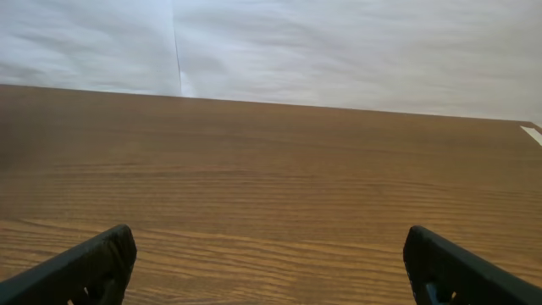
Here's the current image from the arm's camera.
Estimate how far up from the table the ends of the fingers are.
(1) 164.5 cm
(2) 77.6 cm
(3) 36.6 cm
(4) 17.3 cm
4

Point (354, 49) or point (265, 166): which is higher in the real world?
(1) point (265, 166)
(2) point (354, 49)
2

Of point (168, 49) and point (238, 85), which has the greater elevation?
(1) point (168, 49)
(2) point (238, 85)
1

